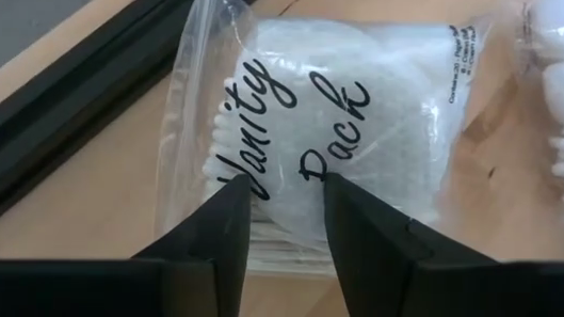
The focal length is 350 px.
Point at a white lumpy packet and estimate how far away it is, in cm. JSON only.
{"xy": [308, 97], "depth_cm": 9.9}
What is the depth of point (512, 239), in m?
0.119
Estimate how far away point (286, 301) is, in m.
0.111
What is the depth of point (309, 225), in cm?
10.5
